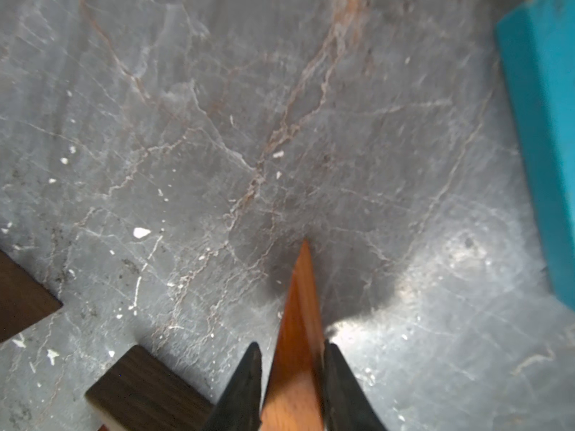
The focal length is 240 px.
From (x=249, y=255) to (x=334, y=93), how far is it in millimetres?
70

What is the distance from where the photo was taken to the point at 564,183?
0.066 meters

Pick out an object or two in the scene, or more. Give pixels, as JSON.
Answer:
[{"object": "upright orange wedge", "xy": [299, 317]}]

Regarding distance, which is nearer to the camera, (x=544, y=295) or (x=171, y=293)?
(x=544, y=295)

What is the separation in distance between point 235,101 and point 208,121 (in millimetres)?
13

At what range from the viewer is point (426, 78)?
78mm

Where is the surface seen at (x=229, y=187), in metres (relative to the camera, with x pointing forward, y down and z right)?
(0.102, -0.011, -0.024)

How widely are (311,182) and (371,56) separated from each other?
0.146ft

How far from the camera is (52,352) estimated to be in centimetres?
15.5

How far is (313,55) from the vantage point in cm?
8.4

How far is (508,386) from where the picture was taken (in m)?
0.097

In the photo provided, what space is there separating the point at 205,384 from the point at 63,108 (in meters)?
0.143

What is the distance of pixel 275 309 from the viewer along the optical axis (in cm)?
11.2

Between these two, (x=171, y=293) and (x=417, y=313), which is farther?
(x=171, y=293)

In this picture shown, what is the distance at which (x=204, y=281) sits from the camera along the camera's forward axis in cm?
11.7

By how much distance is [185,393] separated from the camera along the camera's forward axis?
0.434 feet

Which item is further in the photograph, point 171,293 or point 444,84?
point 171,293

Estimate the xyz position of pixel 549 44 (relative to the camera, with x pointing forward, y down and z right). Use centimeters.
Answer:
(6.0, -4.1, 6.8)
